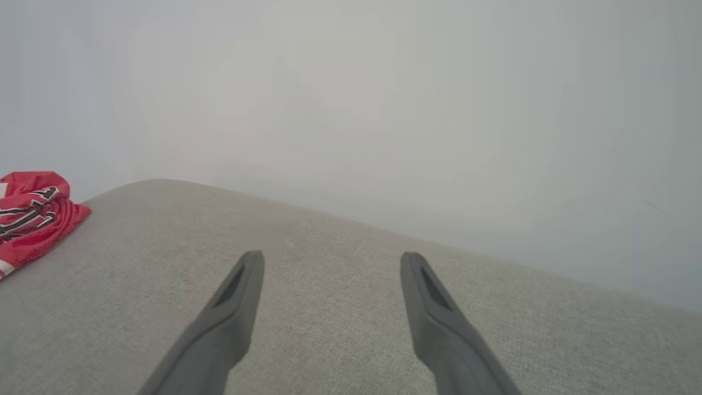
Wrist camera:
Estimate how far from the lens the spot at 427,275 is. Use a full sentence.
The range from the camera to the spot at 427,275 is 0.098 meters.
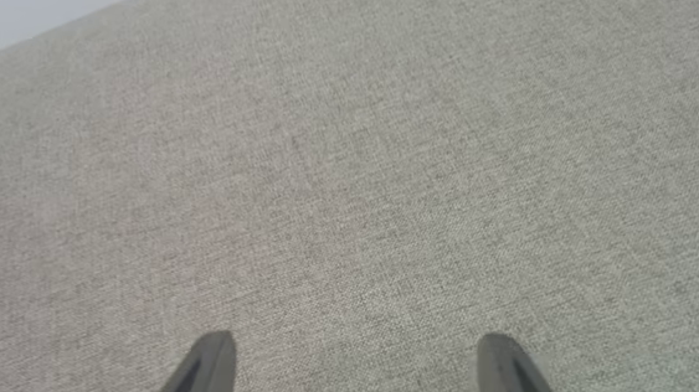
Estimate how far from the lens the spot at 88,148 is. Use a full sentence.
The range from the camera to the spot at 88,148 is 0.255 meters.
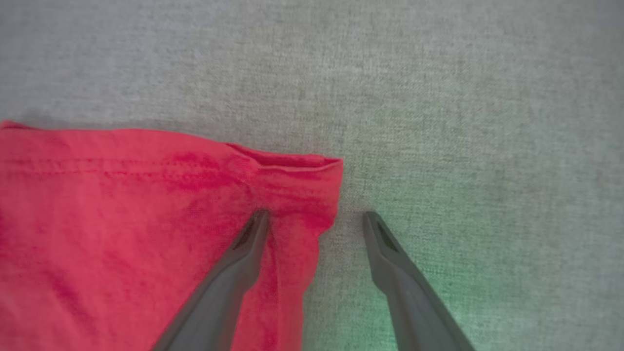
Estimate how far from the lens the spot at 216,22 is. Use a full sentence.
The range from the camera to the spot at 216,22 is 0.121 meters.
